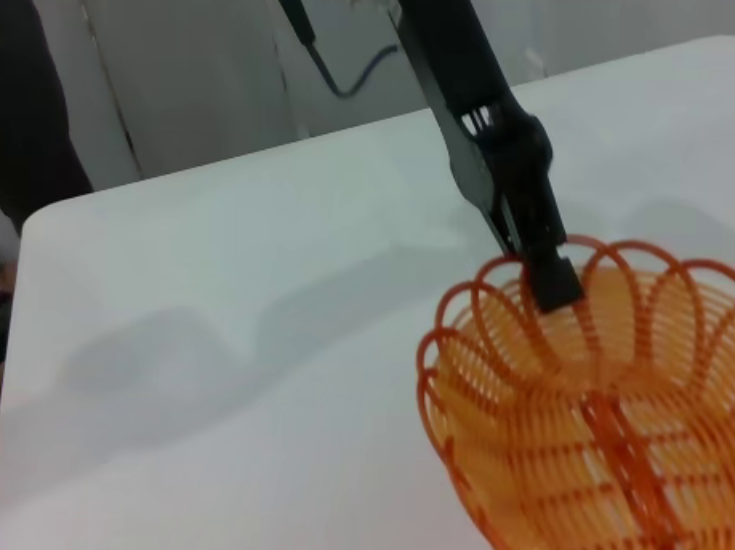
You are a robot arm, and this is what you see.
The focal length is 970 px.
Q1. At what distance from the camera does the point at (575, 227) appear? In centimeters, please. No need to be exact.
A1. It's roughly 61 centimeters from the lens.

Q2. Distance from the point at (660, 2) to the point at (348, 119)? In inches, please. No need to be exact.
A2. Around 30 inches, point to point.

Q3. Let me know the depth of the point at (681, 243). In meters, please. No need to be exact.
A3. Estimated at 0.58 meters.

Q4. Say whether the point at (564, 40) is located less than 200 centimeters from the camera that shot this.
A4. yes

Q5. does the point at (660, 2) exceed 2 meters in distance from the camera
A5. no

